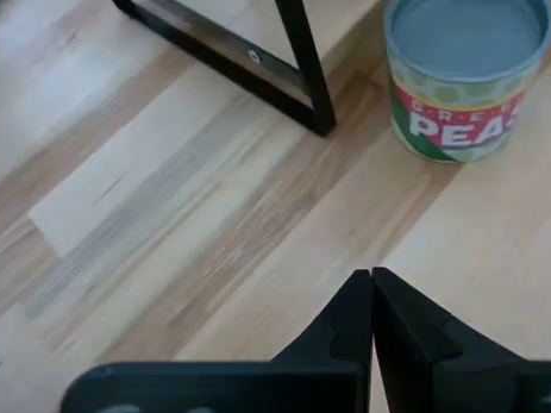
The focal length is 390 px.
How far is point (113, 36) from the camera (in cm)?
27.0
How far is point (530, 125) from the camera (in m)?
0.19
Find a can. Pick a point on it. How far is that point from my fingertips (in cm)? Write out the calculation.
Where the fingertips would meet: at (369, 286), depth ~ 11.0 cm
Can: at (468, 45), depth ~ 15.1 cm
Ahead = object depth - fingertip depth = 15.1 - 11.0 = 4.1 cm
Right of the fingertips ~ 4.3 cm
Down from the fingertips ~ -8.8 cm
Straight-line distance = sqrt(ahead**2 + right**2 + down**2) = sqrt(4.1**2 + 4.3**2 + (-8.8)**2) = 10.6 cm
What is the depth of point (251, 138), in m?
0.21
